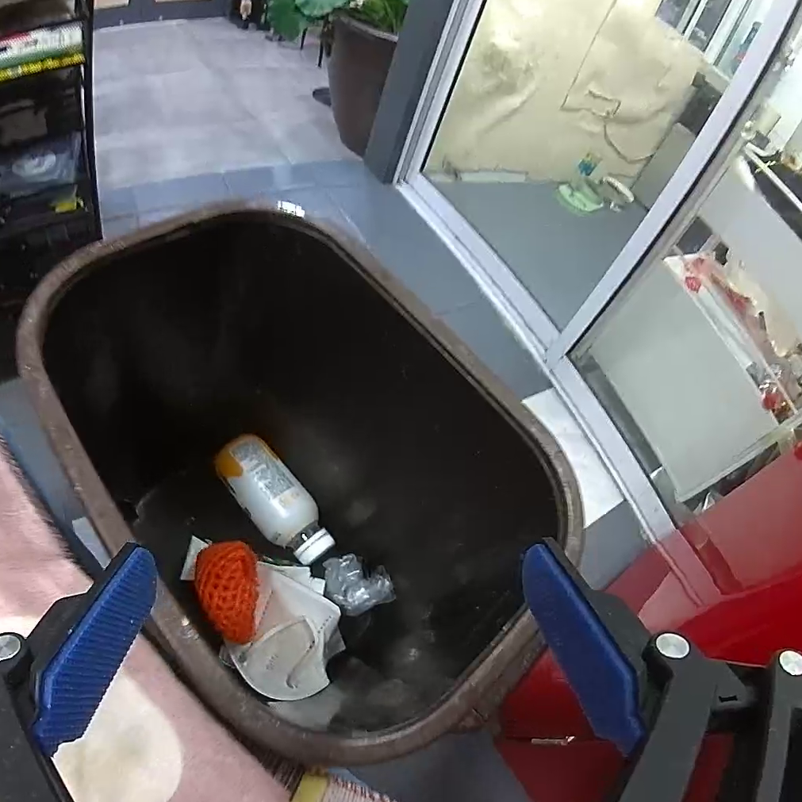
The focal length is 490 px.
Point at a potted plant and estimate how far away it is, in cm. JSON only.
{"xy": [354, 63], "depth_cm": 149.3}
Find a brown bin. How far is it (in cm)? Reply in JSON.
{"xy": [182, 335], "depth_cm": 34.3}
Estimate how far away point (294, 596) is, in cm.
37.9
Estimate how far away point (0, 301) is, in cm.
65.9
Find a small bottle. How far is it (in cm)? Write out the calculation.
Position in the image: (258, 479)
Opposite edges: (227, 443), (321, 555)
Apparent span = sqrt((321 - 227)^2 + (555 - 443)^2) = 146 px
Actual span ≈ 14.2 cm
Depth = focal length * actual span / apparent span = 490 * 14.2 / 146 = 47.7 cm
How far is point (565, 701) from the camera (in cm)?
50.3
